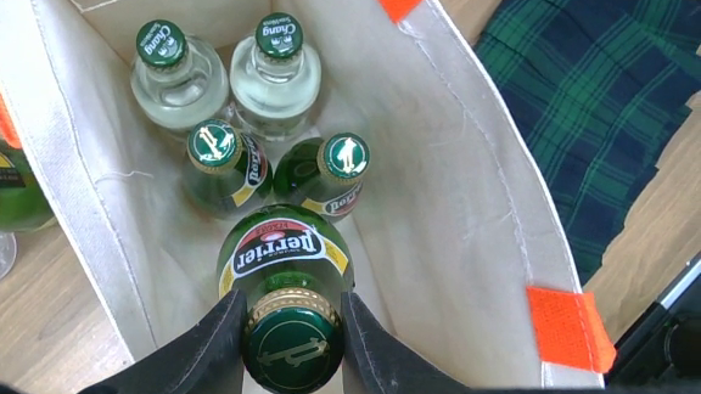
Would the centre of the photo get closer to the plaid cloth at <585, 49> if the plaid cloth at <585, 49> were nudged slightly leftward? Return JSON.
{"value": "yes"}
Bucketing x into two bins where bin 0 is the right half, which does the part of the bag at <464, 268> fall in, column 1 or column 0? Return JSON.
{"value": "column 0"}
